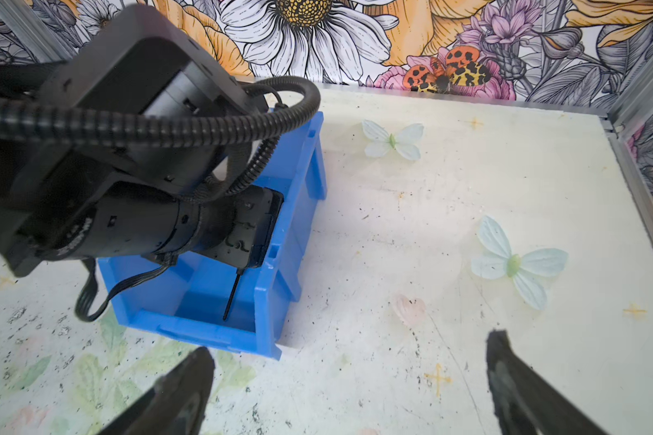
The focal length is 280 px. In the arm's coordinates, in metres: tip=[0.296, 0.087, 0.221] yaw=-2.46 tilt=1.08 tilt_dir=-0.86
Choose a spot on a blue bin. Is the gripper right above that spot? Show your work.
Blue bin: pixel (173, 306)
Going straight down, the gripper lands at: (358, 391)
Offset right in the picture ≈ -0.201 m
Offset up in the picture ≈ 0.074 m
Picture right, in the arm's axes = (cos(yaw), sin(yaw)) = (cos(-2.46), sin(-2.46)) = (-0.777, -0.630)
Picture up, in the arm's axes = (-sin(yaw), cos(yaw)) = (0.630, -0.777)
Move = offset right × picture right + offset up × picture up = -0.201 × (-0.777, -0.630) + 0.074 × (0.630, -0.777) = (0.203, 0.069) m
Target = tip + move = (0.296, 0.087) + (0.203, 0.069) = (0.499, 0.156) m
Distance to move = √(0.203² + 0.069²) = 0.214 m
Lined up (within 0.02 m)? 0.214 ≥ 0.02, so no
